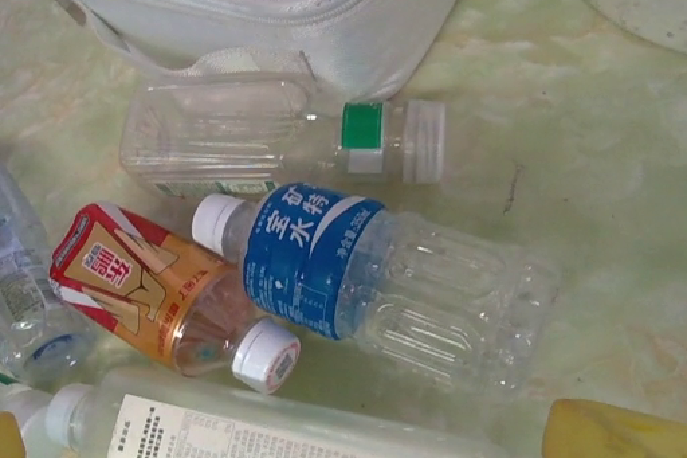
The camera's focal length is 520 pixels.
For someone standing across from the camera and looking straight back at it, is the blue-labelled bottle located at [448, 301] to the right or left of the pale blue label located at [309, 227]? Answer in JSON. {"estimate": "left"}
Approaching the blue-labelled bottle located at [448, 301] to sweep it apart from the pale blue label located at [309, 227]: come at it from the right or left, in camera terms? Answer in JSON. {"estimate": "left"}
